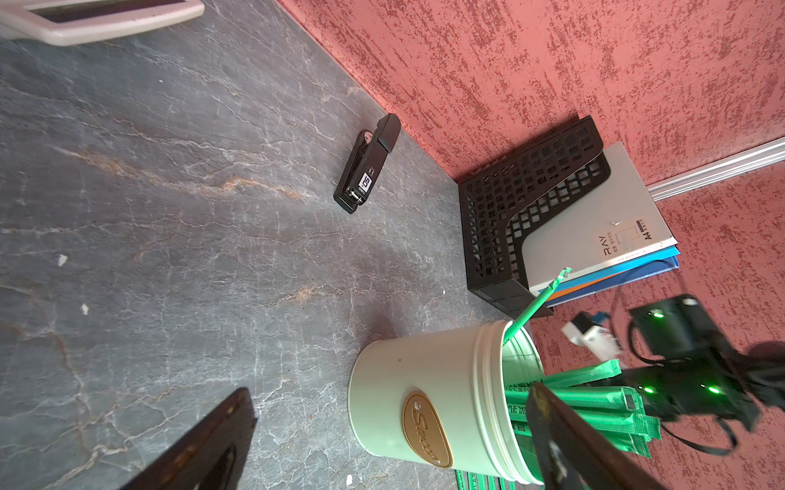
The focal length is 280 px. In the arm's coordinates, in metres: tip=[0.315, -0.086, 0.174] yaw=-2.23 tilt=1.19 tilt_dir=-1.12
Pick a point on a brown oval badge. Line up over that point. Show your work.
Brown oval badge: at (423, 431)
Where the gripper would land: (212, 404)
Gap right in the picture ≈ 0.126 m
Gap up in the picture ≈ -0.017 m
Picture right, in the arm's axes = (cos(yaw), sin(yaw)) = (cos(-2.23), sin(-2.23)) = (-0.612, -0.790)
Picture up, in the arm's axes = (-sin(yaw), cos(yaw)) = (0.790, -0.612)
Move = gap right × picture right + gap up × picture up = 0.126 × (-0.612, -0.790) + (-0.017) × (0.790, -0.612) = (-0.091, -0.089) m
Target = tip + move = (0.315, -0.086) + (-0.091, -0.089) = (0.224, -0.175) m
Length of the move = √((-0.091)² + (-0.089)²) = 0.127 m
Lined up to begin with (within 0.02 m)? 0.127 ≥ 0.02, so no
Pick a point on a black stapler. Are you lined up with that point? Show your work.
Black stapler: at (374, 143)
Where the gripper would land: (212, 404)
Gap right in the picture ≈ 0.096 m
Gap up in the picture ≈ 0.277 m
Picture right, in the arm's axes = (cos(yaw), sin(yaw)) = (cos(-2.23), sin(-2.23)) = (-0.612, -0.790)
Picture up, in the arm's axes = (-sin(yaw), cos(yaw)) = (0.790, -0.612)
Move = gap right × picture right + gap up × picture up = 0.096 × (-0.612, -0.790) + 0.277 × (0.790, -0.612) = (0.160, -0.245) m
Target = tip + move = (0.315, -0.086) + (0.160, -0.245) = (0.475, -0.331) m
Length of the move = √(0.160² + (-0.245)²) = 0.293 m
Lined up (within 0.02 m)? 0.293 ≥ 0.02, so no
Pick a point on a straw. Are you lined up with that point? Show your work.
Straw: at (549, 290)
Where the gripper would land: (212, 404)
Gap right in the picture ≈ 0.154 m
Gap up in the picture ≈ 0.072 m
Picture right, in the arm's axes = (cos(yaw), sin(yaw)) = (cos(-2.23), sin(-2.23)) = (-0.612, -0.790)
Picture up, in the arm's axes = (-sin(yaw), cos(yaw)) = (0.790, -0.612)
Move = gap right × picture right + gap up × picture up = 0.154 × (-0.612, -0.790) + 0.072 × (0.790, -0.612) = (-0.037, -0.166) m
Target = tip + move = (0.315, -0.086) + (-0.037, -0.166) = (0.278, -0.252) m
Length of the move = √((-0.037)² + (-0.166)²) = 0.170 m
Lined up (within 0.02 m)? 0.170 ≥ 0.02, so no
